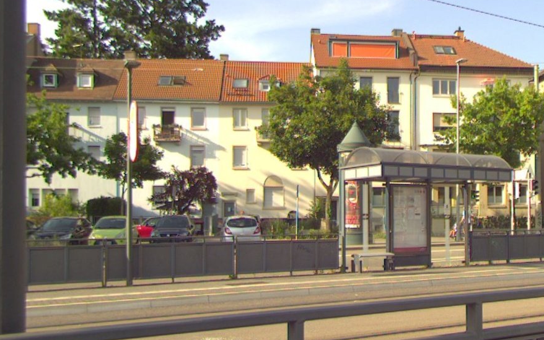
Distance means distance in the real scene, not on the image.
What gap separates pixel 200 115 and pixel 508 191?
79.3 feet

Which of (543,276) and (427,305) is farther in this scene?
(543,276)

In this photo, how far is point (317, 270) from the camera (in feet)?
46.8

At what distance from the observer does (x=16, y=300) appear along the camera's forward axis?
993 cm

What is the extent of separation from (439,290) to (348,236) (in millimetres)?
15423

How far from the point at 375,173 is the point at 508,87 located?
28.2 m

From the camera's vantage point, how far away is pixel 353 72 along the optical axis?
49.2 m

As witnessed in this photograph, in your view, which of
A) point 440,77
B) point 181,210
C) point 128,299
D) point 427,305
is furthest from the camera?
point 440,77

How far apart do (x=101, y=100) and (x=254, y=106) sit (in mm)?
11689

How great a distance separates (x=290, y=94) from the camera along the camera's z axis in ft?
129

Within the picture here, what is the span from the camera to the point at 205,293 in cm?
1089

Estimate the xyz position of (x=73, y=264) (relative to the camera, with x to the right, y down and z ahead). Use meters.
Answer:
(-3.99, 1.85, 12.82)

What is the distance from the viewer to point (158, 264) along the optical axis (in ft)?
44.4

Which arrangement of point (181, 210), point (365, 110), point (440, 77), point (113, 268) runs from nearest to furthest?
point (113, 268)
point (365, 110)
point (181, 210)
point (440, 77)

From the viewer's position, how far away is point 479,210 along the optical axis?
152 ft

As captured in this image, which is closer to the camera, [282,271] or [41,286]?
[41,286]

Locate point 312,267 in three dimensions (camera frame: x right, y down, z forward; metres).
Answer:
(1.02, 2.32, 15.01)

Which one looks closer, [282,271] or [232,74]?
[282,271]

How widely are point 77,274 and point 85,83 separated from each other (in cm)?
3963

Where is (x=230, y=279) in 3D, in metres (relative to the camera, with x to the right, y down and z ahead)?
(-0.83, 2.19, 12.71)

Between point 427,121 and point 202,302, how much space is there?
41278 millimetres

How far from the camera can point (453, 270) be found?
1356cm

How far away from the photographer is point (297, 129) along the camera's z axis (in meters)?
39.7
